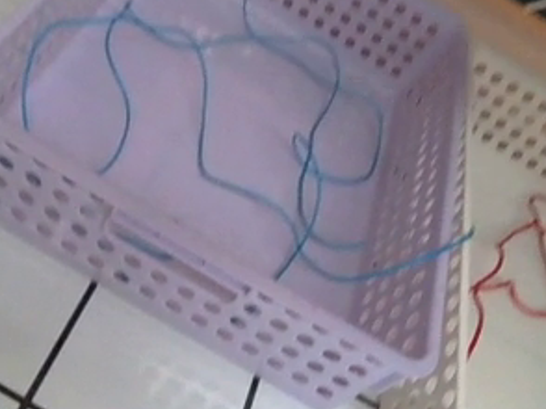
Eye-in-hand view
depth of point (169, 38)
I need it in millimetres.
520mm.
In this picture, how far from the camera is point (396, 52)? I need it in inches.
23.3in.
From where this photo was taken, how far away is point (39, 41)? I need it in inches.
15.5in.
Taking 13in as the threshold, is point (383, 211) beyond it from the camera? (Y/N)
Y.
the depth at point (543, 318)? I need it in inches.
21.3in.
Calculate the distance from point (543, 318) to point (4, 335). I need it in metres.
0.375m.
